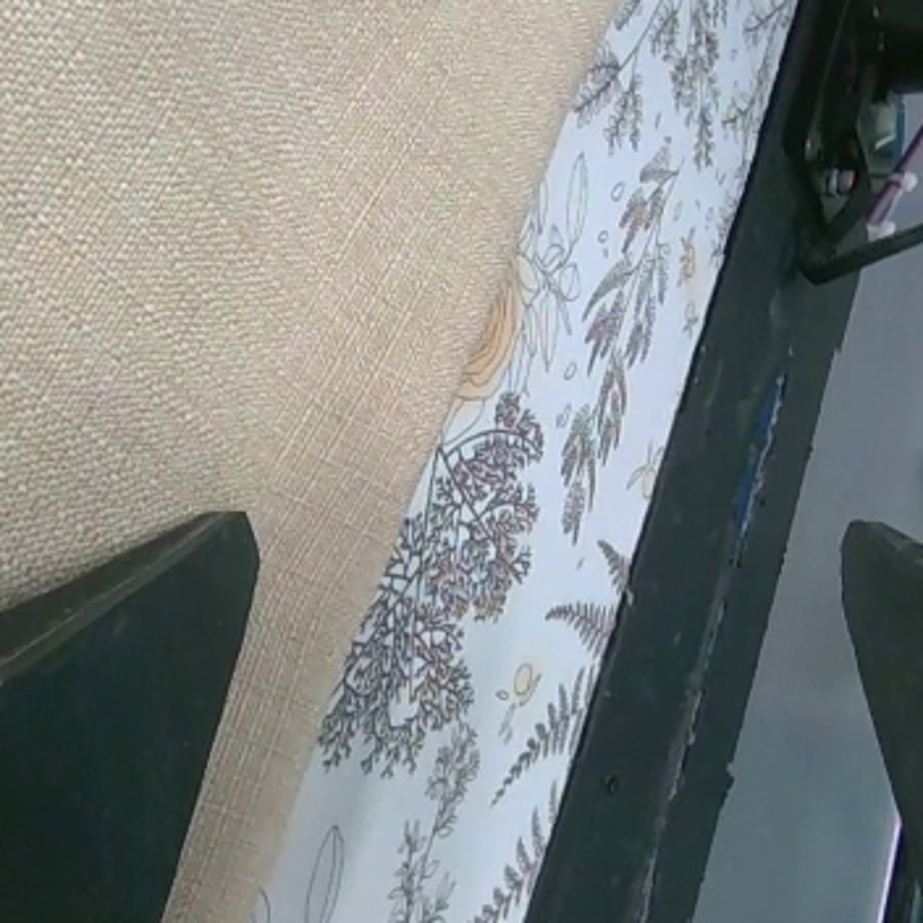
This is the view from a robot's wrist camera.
(1) Check whether the end effector's approach axis comes within 3.9cm of the cloth at [153, 93].
Solution: no
(2) Along the line the hand is pointing, how far ahead of the fingertips does the cloth at [153, 93] lie?
Solution: 3.2cm from the fingertips.
